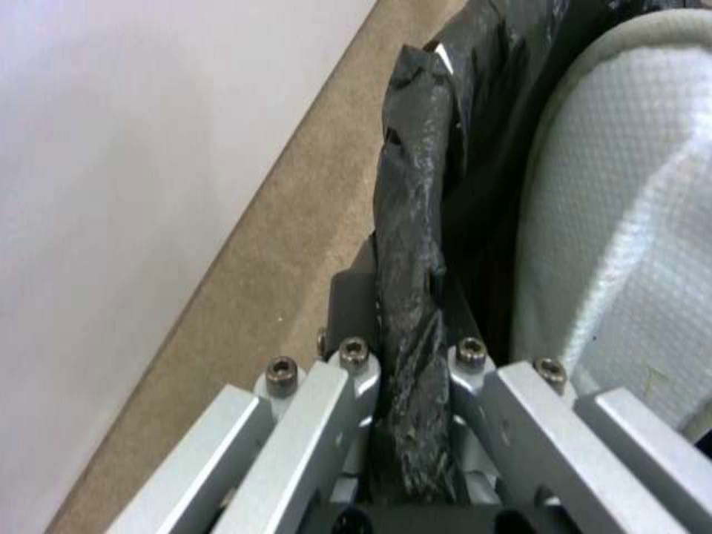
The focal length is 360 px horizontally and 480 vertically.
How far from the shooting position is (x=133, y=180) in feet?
1.19

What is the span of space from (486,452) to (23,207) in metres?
0.35

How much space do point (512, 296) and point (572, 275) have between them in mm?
34

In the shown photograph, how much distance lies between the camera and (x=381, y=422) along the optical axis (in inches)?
3.66

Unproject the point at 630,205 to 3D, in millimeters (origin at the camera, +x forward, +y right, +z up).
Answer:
(123, 92, 16)

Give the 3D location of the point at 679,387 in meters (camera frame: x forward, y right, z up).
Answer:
(0.127, 0.113, -0.031)

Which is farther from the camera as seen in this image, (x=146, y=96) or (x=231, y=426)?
(x=146, y=96)

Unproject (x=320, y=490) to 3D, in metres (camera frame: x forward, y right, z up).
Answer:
(0.073, -0.007, -0.034)

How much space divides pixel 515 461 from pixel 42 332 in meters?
0.40

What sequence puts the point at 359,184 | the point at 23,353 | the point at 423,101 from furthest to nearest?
the point at 359,184
the point at 23,353
the point at 423,101

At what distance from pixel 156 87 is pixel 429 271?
1.188 ft

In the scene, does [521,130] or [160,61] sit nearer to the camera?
[521,130]

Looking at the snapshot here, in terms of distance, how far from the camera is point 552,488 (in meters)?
0.07

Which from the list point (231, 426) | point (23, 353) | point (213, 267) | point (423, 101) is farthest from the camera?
point (213, 267)

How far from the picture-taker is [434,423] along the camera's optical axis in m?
0.09

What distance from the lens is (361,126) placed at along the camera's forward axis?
0.68 m

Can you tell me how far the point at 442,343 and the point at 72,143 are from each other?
34.1 centimetres

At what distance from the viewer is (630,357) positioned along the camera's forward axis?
0.14 m

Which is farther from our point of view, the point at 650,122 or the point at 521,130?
the point at 521,130

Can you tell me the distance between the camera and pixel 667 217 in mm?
118

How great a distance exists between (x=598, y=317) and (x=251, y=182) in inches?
20.08

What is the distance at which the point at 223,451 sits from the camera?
7.1 cm

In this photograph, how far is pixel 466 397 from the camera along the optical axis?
9.0 centimetres
